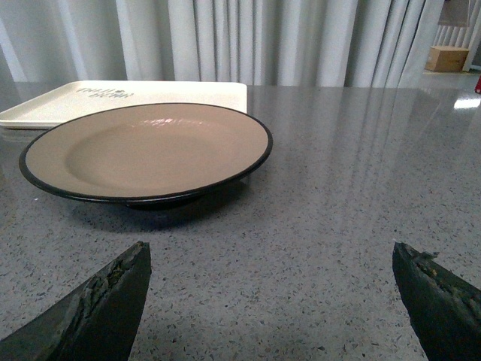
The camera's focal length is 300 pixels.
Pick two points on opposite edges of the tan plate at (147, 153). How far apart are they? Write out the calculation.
True size ≈ 20.8 cm
Edges: (19, 163), (271, 144)
Size in pixels = sqrt((271 - 19)^2 + (163 - 144)^2) = 253 px
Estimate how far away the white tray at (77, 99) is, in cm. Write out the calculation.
True size ≈ 41.6 cm
Edges: (9, 109), (247, 90)
Size in pixels = sqrt((247 - 9)^2 + (109 - 90)^2) = 239 px
Depth = focal length * true size / size in pixels = 300 * 41.6 / 239 = 52.2 cm
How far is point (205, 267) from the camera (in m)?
0.208
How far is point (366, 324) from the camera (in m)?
0.172
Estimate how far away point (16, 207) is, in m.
0.265
